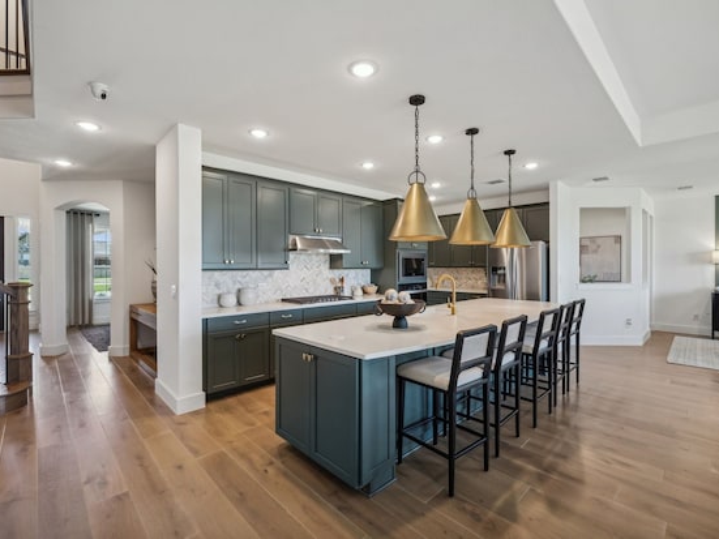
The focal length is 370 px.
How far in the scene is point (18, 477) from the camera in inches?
90.6

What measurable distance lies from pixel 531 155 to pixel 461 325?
2.41m

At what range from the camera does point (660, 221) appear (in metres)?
6.79

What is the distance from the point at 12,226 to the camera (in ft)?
22.3

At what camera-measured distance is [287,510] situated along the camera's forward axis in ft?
6.45

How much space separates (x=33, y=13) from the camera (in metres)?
1.83

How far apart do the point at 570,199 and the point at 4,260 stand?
32.4ft

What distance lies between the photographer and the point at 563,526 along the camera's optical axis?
71.8 inches

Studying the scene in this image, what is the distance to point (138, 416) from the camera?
3179 millimetres

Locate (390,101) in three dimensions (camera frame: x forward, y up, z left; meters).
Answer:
(2.71, 1.24, -0.23)

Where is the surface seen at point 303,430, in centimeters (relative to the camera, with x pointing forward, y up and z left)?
(238, -104, 36)

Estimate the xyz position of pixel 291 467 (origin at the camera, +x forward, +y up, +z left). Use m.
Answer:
(2.37, -1.27, 0.43)

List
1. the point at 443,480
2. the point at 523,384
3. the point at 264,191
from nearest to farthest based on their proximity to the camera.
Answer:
the point at 443,480 → the point at 523,384 → the point at 264,191

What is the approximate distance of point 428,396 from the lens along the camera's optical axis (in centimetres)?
272

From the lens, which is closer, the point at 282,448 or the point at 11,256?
the point at 282,448

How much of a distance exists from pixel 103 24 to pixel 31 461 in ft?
8.98

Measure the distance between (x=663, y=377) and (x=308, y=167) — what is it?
4.79m

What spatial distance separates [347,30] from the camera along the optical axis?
1.92 meters

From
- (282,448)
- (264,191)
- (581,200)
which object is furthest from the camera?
(581,200)

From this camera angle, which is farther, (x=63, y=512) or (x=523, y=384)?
(x=523, y=384)

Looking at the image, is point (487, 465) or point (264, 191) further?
point (264, 191)

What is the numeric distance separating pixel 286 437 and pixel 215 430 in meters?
0.77

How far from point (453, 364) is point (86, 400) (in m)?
3.58
